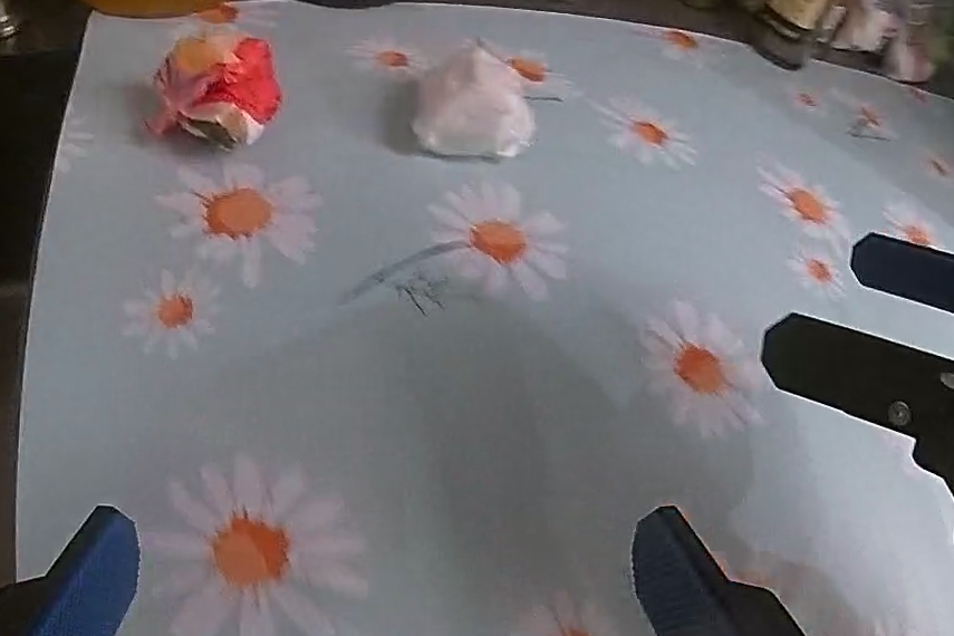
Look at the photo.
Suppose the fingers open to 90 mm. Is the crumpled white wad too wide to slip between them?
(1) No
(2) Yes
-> (1) No
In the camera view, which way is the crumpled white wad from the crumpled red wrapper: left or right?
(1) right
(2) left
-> (1) right
